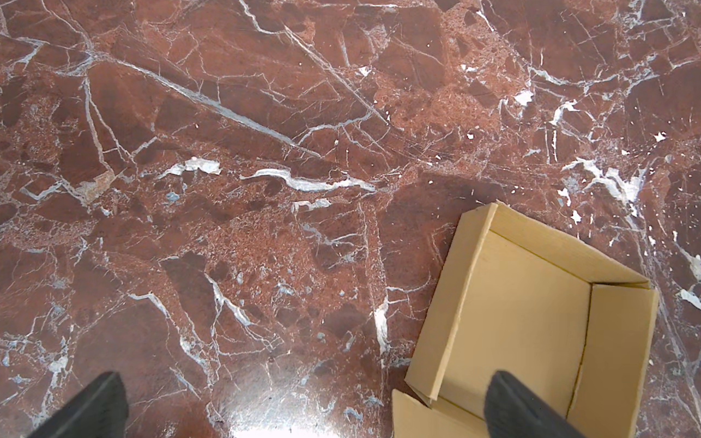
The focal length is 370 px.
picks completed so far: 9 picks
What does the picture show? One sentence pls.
A wrist camera view of an open, empty cardboard box on a veined reddish-brown stone surface, with the gripper's dark fingertips at the bottom.
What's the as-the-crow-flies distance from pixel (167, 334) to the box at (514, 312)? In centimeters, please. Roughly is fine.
The segment joining pixel (167, 334) and the box at (514, 312) has a length of 31 centimetres.
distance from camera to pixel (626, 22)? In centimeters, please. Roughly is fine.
In camera coordinates, pixel (626, 22) has a depth of 45 centimetres.
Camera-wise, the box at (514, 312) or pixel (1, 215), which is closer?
Measured from the camera, the closer of the box at (514, 312) and pixel (1, 215) is pixel (1, 215).
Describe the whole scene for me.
An open, empty cardboard box sits at the lower right on a polished reddish-brown stone surface with white and grey veins. Two dark, blurry gripper fingers poke in from the bottom edge. The rest of the surface is clear, with a bright reflection near the bottom.
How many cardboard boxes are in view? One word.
One
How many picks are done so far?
9 picks
